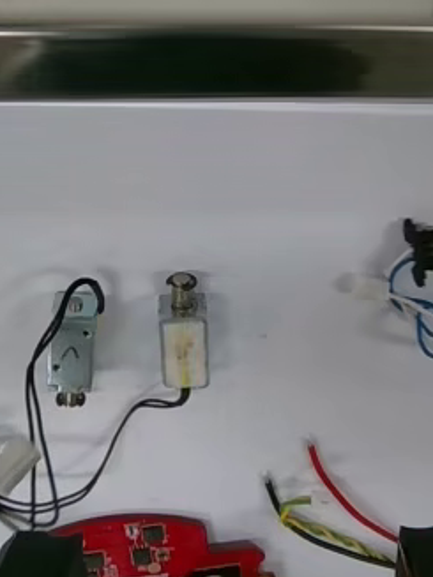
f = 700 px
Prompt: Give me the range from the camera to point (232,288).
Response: 6.5 in

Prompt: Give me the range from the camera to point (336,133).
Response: 5.8 in

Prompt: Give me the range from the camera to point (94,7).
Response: 5.2 in

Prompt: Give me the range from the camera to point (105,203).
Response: 6.0 in

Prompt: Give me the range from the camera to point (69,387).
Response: 6.5 in

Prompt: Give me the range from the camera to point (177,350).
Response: 6.6 in

